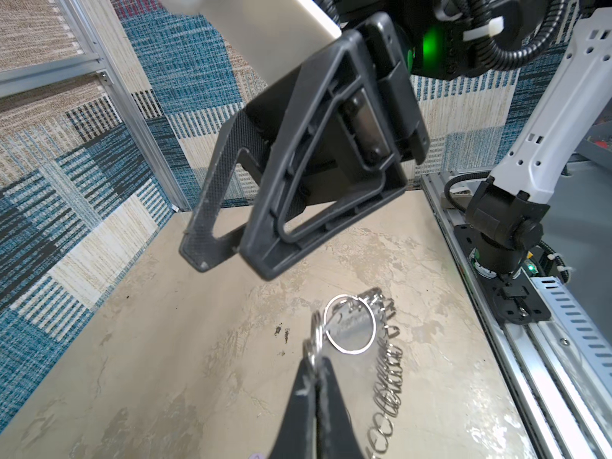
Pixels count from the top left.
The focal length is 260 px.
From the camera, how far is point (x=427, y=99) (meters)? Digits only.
0.56
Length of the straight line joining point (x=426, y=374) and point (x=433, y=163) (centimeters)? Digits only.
49
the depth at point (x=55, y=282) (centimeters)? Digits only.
50
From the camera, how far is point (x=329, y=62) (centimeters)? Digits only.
9
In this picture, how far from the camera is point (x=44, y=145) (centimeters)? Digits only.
50
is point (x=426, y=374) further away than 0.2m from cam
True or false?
True.
